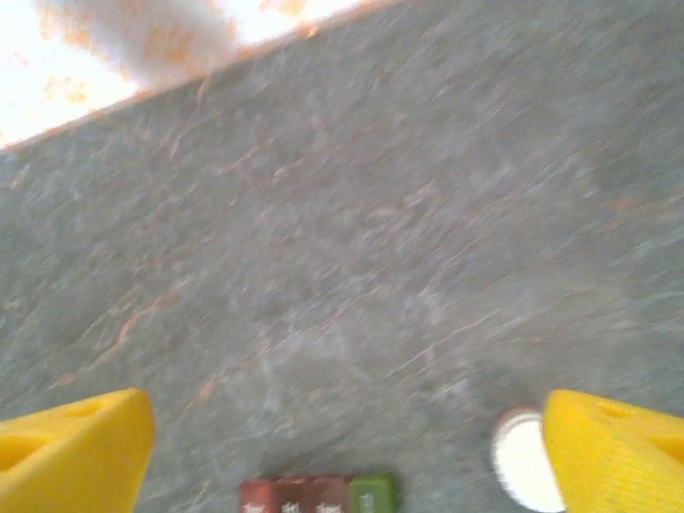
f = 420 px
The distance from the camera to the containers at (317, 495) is 29.0 centimetres.
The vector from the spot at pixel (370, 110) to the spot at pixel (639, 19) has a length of 22.8 centimetres.
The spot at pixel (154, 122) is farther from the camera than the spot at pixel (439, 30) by 8.7 centimetres.
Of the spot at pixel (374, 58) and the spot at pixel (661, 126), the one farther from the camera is the spot at pixel (374, 58).
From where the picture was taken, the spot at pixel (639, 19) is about 33.4 centimetres away.
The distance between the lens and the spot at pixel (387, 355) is 32.2 centimetres.
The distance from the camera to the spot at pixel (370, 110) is 39.0 centimetres.
